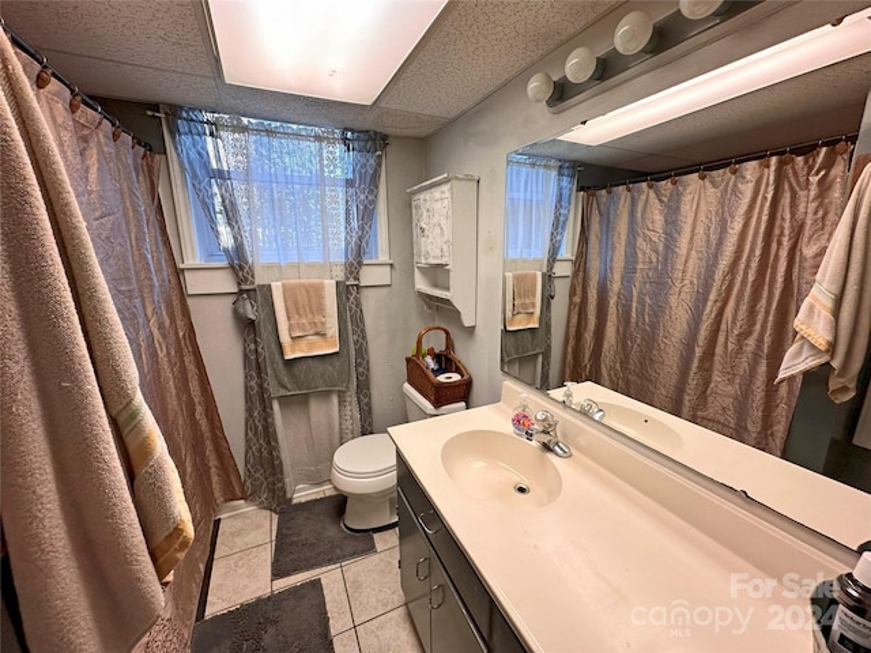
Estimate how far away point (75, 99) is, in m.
1.025
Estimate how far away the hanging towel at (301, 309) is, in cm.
192.0
